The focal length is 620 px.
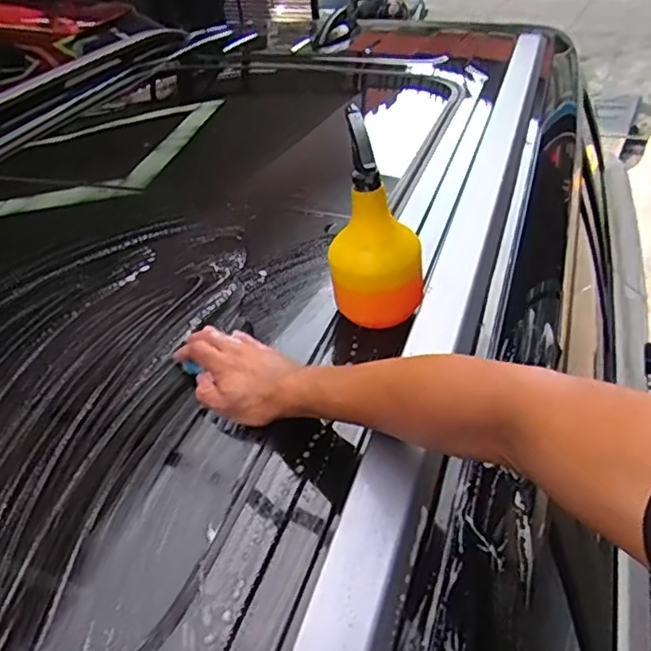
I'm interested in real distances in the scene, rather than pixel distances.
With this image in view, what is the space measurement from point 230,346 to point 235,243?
279 millimetres

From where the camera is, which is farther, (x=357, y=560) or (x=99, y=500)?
(x=99, y=500)

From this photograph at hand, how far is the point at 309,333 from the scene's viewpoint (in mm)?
740

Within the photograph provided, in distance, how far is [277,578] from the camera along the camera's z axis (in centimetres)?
50.4

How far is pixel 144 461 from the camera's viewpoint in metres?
0.607

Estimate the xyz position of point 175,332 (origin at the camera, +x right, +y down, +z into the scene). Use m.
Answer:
(-0.182, 0.008, 0.748)

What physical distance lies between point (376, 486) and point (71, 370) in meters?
0.395

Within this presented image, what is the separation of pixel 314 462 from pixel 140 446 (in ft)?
0.582

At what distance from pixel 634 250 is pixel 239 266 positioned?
136.4 cm

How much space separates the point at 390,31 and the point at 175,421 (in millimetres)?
1532

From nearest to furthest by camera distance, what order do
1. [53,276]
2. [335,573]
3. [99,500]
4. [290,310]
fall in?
[335,573] → [99,500] → [290,310] → [53,276]

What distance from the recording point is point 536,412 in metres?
0.354

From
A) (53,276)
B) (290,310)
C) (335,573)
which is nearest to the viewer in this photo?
(335,573)

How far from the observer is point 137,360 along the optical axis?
71.5cm

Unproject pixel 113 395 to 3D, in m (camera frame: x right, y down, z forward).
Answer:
(-0.231, 0.076, 0.671)

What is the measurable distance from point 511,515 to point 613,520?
0.292 metres

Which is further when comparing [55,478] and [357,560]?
[55,478]

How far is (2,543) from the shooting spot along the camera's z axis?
1.778 feet

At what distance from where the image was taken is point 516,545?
0.551 metres

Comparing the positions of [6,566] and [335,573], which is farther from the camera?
[6,566]

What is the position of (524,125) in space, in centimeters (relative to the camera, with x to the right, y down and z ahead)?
(34.5, -34.8, 107.1)

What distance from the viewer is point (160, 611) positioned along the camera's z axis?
488mm

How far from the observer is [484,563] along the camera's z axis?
0.522 m
